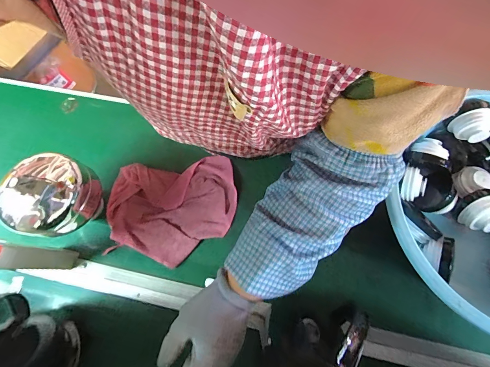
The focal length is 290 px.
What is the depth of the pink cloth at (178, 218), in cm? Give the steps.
Endpoints: (105, 209), (236, 209)
Real span ~ 24.8 cm
Apparent span = 236 - 105 = 131 px
Distance = focal length * real span / apparent span = 290 * 24.8 / 131 = 54.9 cm
